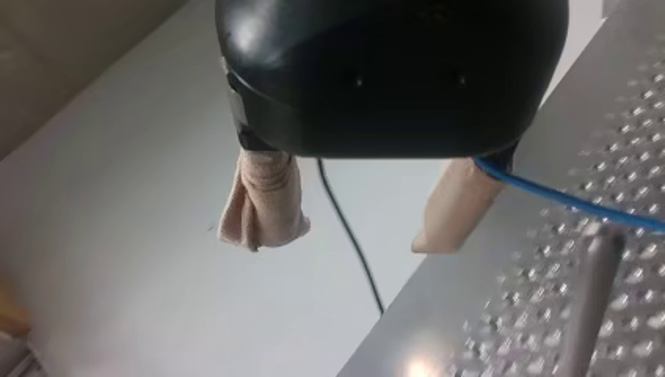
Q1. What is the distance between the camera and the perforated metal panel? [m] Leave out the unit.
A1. 0.283

